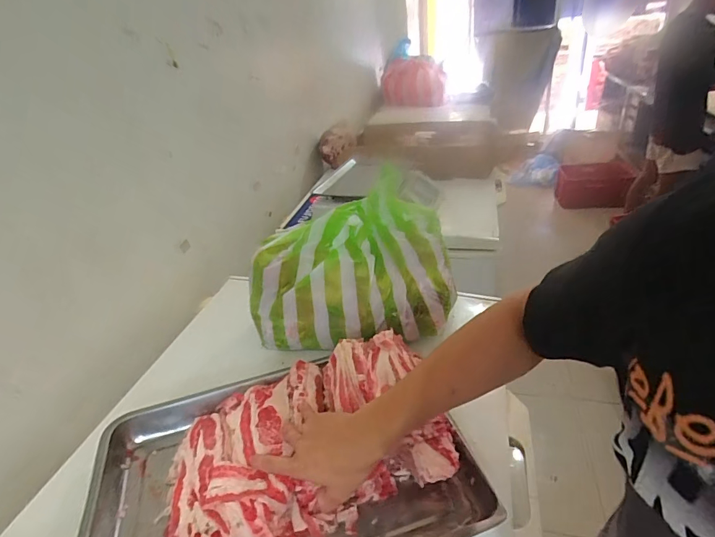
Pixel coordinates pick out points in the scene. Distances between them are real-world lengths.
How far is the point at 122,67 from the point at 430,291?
0.78 m

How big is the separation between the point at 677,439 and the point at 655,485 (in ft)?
0.12

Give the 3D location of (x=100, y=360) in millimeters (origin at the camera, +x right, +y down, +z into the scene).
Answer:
(-481, 172, 791)

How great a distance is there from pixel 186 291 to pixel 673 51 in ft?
7.04

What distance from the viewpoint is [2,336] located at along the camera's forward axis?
0.63 meters

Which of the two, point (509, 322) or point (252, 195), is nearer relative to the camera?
point (509, 322)

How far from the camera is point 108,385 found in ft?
2.54

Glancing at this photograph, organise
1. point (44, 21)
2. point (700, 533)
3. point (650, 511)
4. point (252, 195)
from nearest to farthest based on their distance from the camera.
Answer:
point (700, 533), point (650, 511), point (44, 21), point (252, 195)

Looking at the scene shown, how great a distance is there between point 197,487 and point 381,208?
54.2 cm

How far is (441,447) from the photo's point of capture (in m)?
0.55

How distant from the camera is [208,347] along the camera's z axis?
32.27 inches

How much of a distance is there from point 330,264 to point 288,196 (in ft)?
2.33

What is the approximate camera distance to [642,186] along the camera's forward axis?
7.683 ft

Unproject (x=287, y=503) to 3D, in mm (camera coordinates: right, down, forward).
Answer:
(-89, 301, 540)

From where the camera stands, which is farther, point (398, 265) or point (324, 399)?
point (398, 265)

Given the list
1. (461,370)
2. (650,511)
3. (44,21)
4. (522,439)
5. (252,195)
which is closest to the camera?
(650,511)

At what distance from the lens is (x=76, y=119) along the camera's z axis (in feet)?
3.09

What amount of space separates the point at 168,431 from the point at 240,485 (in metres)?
0.21

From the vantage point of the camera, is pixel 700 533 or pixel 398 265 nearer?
pixel 700 533

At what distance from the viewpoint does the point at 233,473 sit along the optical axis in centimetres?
53.2

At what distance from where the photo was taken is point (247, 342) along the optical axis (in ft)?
2.79

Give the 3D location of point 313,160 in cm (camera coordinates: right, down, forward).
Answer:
(-16.4, -40.5, 158.3)

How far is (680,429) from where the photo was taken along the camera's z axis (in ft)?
0.76
